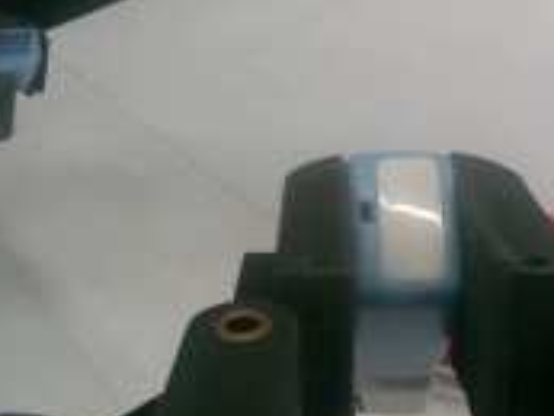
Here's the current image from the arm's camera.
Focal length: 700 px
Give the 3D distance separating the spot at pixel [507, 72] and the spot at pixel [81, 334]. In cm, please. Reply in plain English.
Estimated: 24 cm.
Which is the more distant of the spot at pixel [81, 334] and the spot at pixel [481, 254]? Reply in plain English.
The spot at pixel [81, 334], by depth.
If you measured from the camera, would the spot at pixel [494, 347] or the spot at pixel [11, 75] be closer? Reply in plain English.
Closer: the spot at pixel [494, 347]
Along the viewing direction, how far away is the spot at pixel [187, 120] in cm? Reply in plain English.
Its depth is about 38 cm.
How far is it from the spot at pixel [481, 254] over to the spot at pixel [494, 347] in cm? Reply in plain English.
It comes to 1 cm.
